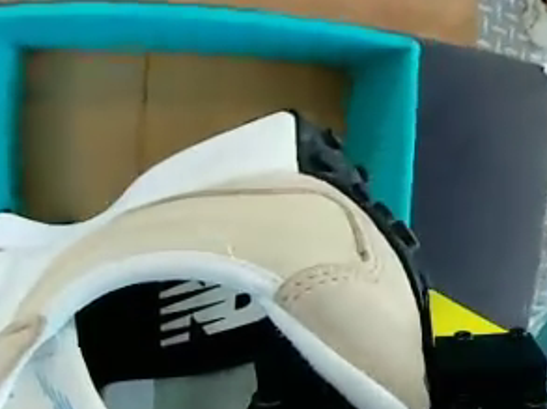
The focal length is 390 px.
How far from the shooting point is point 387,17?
1.12 meters

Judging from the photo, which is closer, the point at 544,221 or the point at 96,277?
the point at 96,277

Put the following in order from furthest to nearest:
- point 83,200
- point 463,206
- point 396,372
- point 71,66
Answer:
point 463,206 > point 83,200 > point 71,66 > point 396,372

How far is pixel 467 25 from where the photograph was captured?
1.16 metres

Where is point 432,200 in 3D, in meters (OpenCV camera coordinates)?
(0.186, -0.002, 0.438)

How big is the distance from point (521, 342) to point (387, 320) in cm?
3.4

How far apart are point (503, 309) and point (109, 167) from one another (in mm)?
537

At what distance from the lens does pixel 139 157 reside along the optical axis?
14.77 inches

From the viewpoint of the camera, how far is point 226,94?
1.224 ft

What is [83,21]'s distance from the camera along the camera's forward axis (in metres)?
0.24

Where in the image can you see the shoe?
[247, 234]

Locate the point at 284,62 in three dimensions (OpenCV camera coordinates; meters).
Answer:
(0.007, -0.139, 0.374)

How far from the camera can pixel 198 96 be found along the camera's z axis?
370 mm

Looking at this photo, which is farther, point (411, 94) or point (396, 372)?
point (411, 94)

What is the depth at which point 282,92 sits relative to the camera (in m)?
0.38

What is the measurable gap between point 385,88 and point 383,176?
72 mm

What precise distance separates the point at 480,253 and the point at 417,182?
14.2 cm

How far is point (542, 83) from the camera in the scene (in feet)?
1.41
